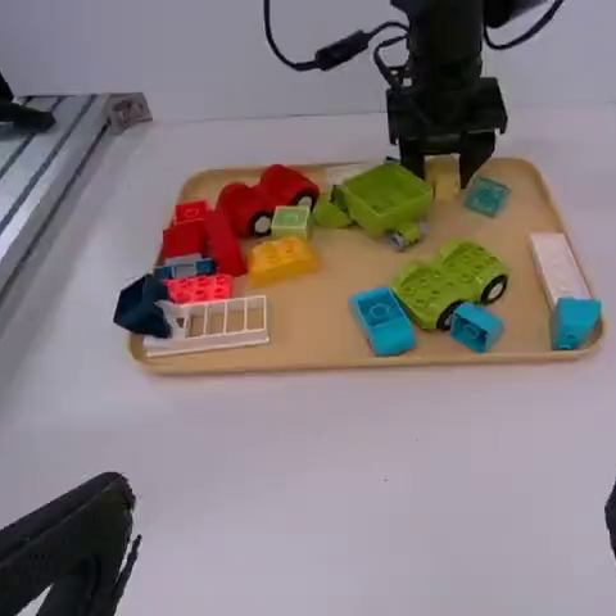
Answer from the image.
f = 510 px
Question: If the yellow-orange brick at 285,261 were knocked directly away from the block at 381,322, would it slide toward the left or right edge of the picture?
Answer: left

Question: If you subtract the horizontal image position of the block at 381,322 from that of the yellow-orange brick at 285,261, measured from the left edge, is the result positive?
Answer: no

